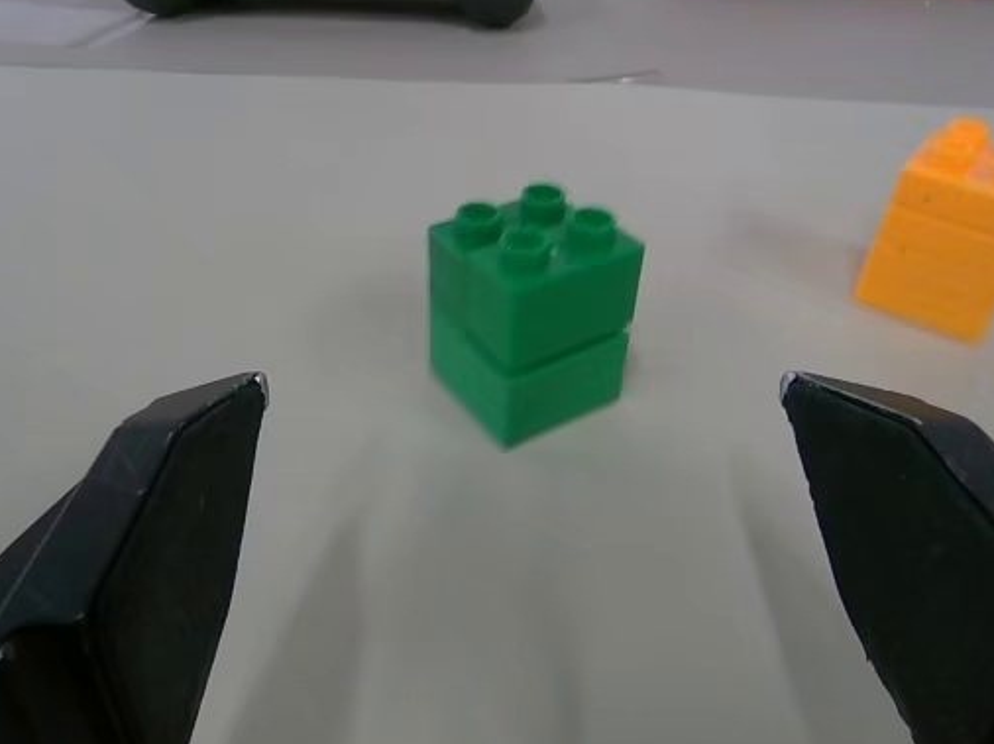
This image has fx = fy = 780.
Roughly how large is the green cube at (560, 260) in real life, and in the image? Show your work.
Real size ≈ 4.1 cm
Edges: (441, 309), (627, 234)
Size in the image = √((627 − 441)² + (309 − 234)²) = 201 px
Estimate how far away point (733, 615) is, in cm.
12.7
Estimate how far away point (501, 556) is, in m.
0.139
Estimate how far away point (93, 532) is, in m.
0.064
